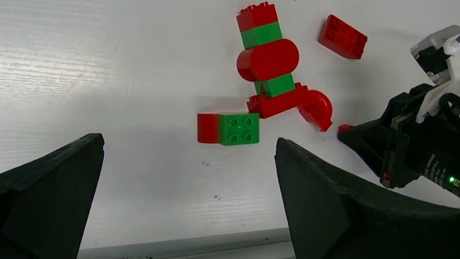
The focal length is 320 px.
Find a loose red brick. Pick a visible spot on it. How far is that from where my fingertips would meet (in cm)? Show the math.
Where the fingertips would meet: at (187, 143), depth ≈ 14.9 cm
Loose red brick: at (341, 37), depth ≈ 38.8 cm
Ahead = object depth − fingertip depth = 38.8 − 14.9 = 23.9 cm
Right of the fingertips ≈ 18.0 cm
Down from the fingertips ≈ -10.2 cm
Total distance = √(ahead² + right² + down²) = √(23.9² + 18.0² + (-10.2)²) = 31.6 cm
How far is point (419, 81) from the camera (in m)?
0.464
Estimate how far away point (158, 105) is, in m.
0.333
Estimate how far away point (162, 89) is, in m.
0.333
